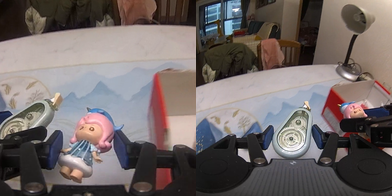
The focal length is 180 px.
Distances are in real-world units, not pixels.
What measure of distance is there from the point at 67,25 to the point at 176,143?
1.157 m

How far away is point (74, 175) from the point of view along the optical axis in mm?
116

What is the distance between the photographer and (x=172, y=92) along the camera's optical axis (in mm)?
281

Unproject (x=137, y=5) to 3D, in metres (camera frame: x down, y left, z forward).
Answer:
(-0.536, -0.235, 0.972)

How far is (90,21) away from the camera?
1.154 metres

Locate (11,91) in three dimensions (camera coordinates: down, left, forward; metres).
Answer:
(-0.015, 0.214, 0.424)

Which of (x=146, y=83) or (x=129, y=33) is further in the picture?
(x=129, y=33)

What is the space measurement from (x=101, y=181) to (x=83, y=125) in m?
0.175

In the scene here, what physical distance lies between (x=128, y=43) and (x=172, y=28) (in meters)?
0.174

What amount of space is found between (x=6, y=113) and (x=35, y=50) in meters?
0.375

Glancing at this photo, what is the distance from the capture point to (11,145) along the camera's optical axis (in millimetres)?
131

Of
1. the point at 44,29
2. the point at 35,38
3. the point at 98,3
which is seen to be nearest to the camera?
the point at 35,38

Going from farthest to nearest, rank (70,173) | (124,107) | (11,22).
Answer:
(11,22) → (124,107) → (70,173)

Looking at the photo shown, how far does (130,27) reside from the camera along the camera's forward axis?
0.548 m

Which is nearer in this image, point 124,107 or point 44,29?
point 124,107

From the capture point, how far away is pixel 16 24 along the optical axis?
7.980ft

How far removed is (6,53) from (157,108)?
50.7 centimetres

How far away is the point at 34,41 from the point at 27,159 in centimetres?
56.3

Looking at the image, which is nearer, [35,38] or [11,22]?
[35,38]

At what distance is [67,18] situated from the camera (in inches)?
46.65

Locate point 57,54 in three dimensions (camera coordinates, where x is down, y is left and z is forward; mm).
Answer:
(-119, 111, 495)

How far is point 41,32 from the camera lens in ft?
3.913

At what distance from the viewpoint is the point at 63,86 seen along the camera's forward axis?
412 millimetres
